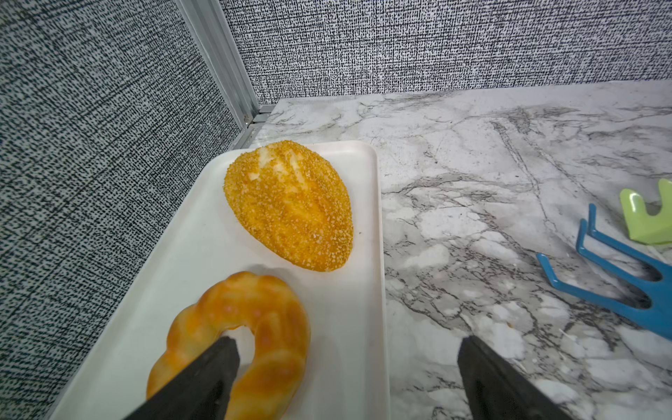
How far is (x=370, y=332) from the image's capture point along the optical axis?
16.9 centimetres

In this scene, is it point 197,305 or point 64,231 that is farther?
point 64,231

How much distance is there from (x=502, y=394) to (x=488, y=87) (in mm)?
418

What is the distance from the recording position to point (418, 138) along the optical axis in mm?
295

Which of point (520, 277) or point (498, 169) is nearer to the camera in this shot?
point (520, 277)

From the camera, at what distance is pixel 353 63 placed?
38.3 cm

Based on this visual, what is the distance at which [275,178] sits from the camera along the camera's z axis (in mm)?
190

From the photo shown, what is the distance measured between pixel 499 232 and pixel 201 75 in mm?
445

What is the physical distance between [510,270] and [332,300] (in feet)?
0.463

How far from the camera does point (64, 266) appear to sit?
22.3cm

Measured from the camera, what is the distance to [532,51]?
1.077 feet

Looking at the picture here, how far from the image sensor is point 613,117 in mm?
273

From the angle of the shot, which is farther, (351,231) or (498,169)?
(498,169)

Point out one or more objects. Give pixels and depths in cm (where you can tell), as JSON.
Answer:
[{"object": "white tray", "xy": [203, 254], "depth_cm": 22.5}, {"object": "blue rake", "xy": [655, 300]}, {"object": "twisted bread ring", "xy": [261, 327]}]

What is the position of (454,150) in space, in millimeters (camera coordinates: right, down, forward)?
(129, -69, 273)

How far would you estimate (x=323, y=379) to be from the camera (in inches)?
6.10

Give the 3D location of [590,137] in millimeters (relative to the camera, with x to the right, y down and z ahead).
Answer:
(273, -80, 259)

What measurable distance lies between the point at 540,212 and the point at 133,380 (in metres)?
0.348
